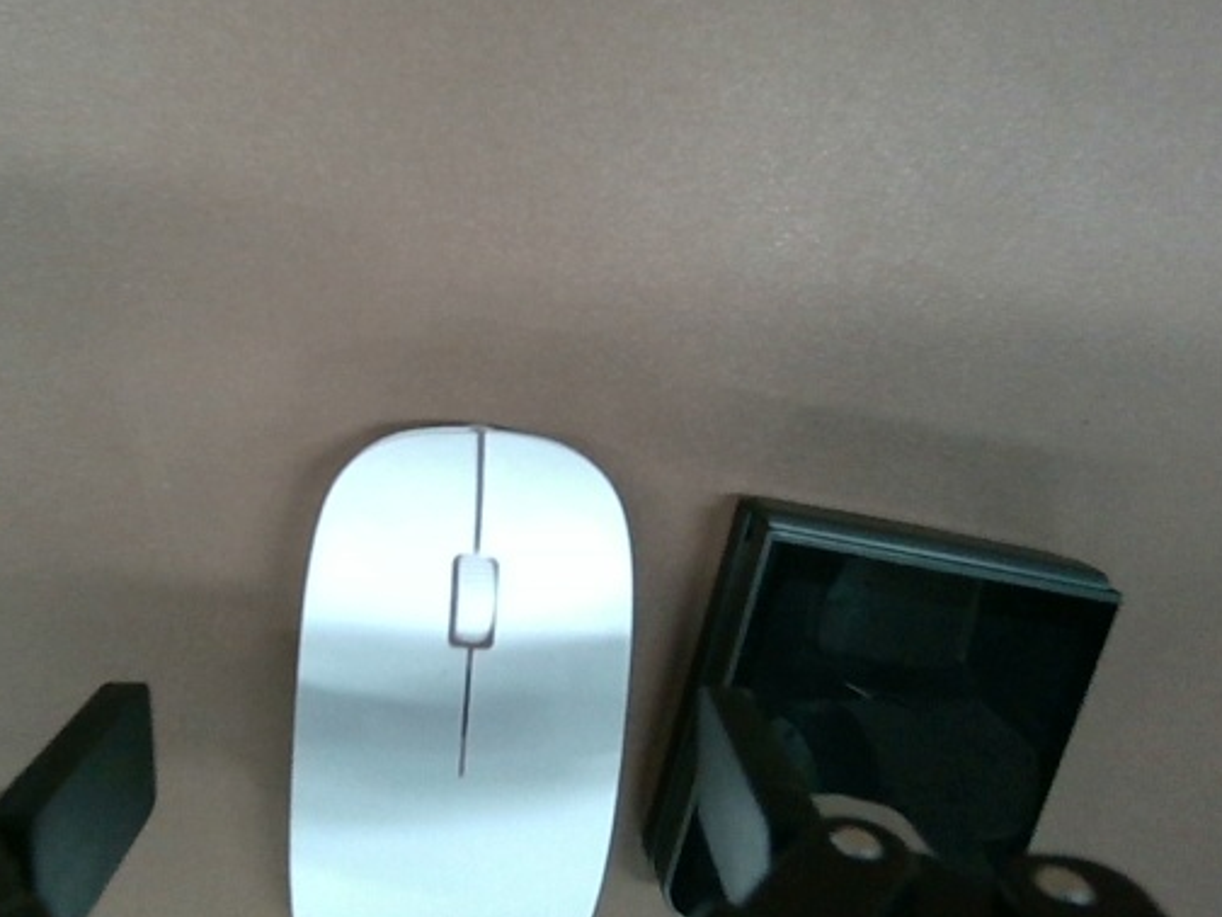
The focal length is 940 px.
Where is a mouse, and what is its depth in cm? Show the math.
Position in the image: (469, 578)
Edge pixels: (296, 686), (627, 705)
Apparent size = sqrt((627 - 296)**2 + (705 - 686)**2) = 332 px
Physical size ~ 5.6 cm
Distance from the camera = focal length * physical size / apparent size = 940 * 5.6 / 332 = 15.9 cm
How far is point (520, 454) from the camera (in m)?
0.159
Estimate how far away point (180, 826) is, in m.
0.182
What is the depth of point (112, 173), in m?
0.159
